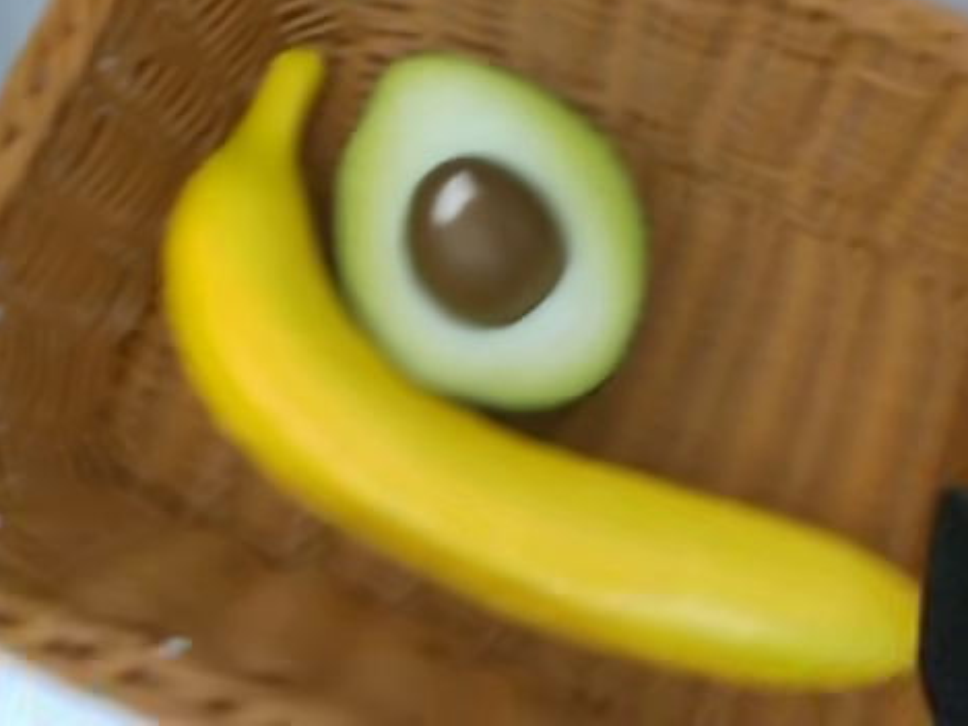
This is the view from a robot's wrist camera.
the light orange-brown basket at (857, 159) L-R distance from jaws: 0.11 m to the right.
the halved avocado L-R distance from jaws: 0.01 m to the right.
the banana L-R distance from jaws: 0.03 m to the right.
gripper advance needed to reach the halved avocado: 0.15 m.
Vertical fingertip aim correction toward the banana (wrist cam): Down.
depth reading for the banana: 0.25 m.
